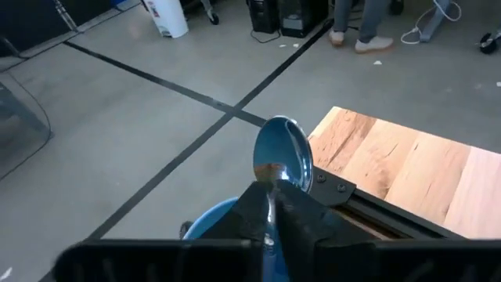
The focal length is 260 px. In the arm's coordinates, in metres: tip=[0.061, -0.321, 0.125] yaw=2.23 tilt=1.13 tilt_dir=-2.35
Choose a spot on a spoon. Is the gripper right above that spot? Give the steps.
Spoon: at (284, 160)
Going straight down, the gripper lands at: (308, 276)
Offset right in the image ≈ 0.006 m (measured in the arm's xy plane; from this camera angle, the point appears left of the landing spot)
Offset up in the image ≈ 0.017 m
Image right, in the arm's axes = (cos(yaw), sin(yaw)) = (cos(2.23), sin(2.23)) = (-0.612, 0.790)
Image up, in the arm's axes = (-sin(yaw), cos(yaw)) = (-0.790, -0.612)
Move = offset right · image right + offset up · image up = 0.006 · (-0.612, 0.790) + 0.017 · (-0.790, -0.612) = (-0.017, -0.006) m
New position = tip + move = (0.061, -0.321) + (-0.017, -0.006) = (0.044, -0.327) m
Distance to move = √((-0.017)² + (-0.006)²) = 0.018 m
Lined up (within 0.02 m)? 0.018 < 0.02, so yes
